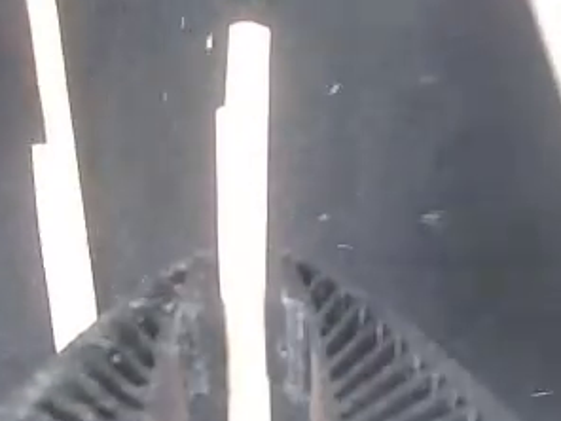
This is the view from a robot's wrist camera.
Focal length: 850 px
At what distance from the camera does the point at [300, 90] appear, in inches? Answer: About 8.1 in.
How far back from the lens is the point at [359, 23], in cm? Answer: About 20.1 cm.
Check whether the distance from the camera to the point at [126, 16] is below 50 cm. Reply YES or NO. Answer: YES.
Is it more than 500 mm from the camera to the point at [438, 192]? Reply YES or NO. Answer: NO.
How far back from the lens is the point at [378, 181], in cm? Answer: About 21.3 cm.
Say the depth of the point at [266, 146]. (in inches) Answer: About 8.2 in.
